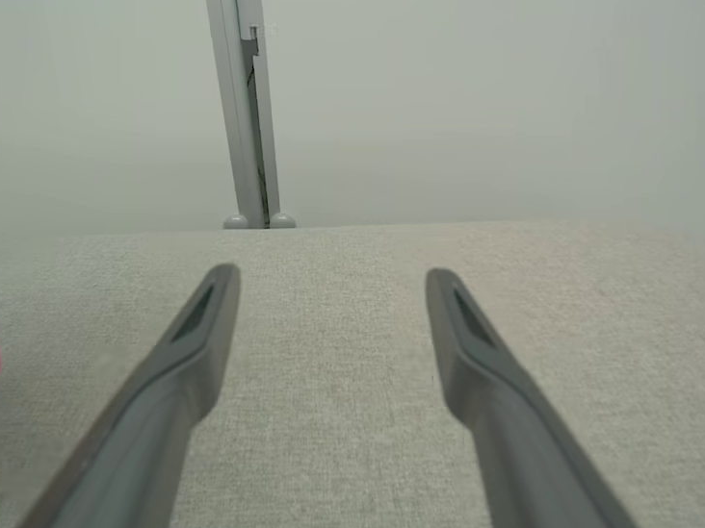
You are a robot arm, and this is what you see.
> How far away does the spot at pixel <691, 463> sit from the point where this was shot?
20.4 cm.
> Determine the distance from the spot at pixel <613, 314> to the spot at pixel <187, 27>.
56.7 cm.
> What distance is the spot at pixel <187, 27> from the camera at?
57.5 cm.
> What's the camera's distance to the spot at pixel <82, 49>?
58.4 cm.
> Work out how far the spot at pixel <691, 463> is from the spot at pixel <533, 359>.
8.1 cm.
